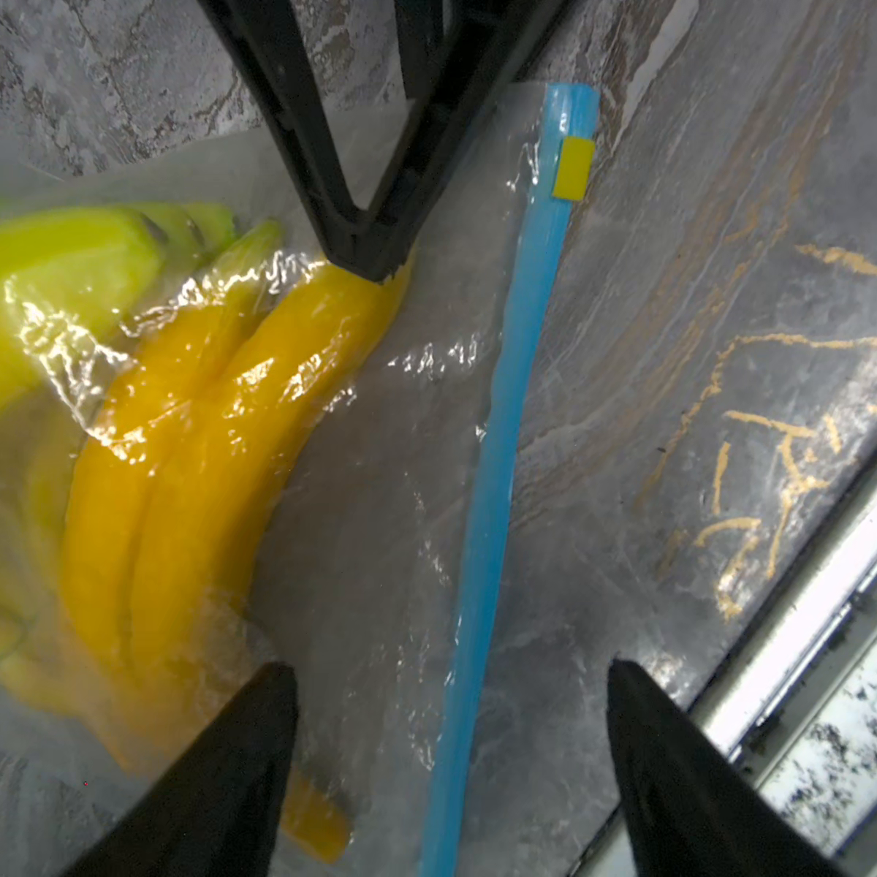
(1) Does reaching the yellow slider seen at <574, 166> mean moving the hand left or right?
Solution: Right.
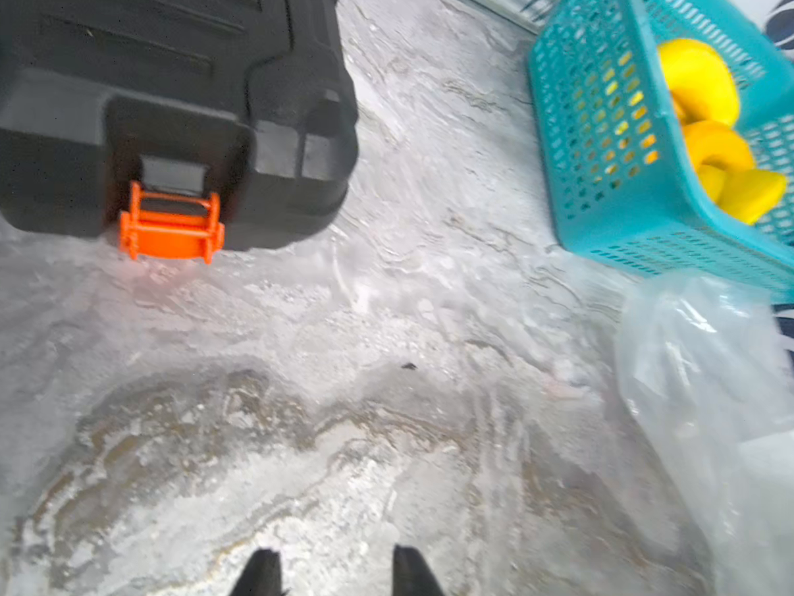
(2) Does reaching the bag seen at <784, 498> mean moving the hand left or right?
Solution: Right.
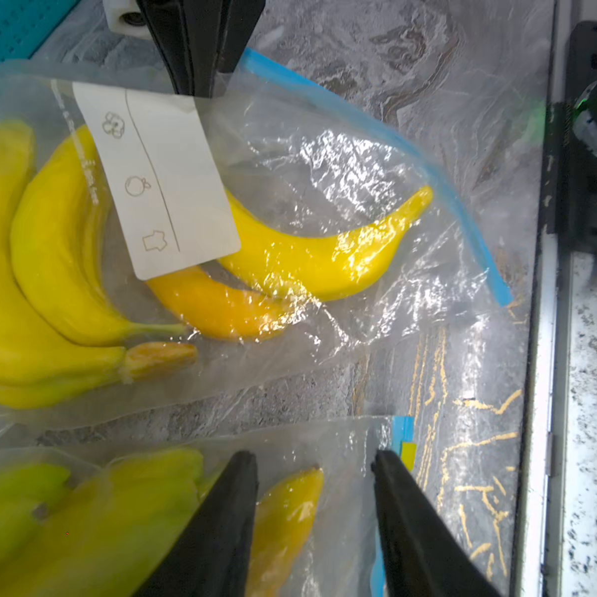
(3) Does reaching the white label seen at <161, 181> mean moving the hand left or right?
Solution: Left.
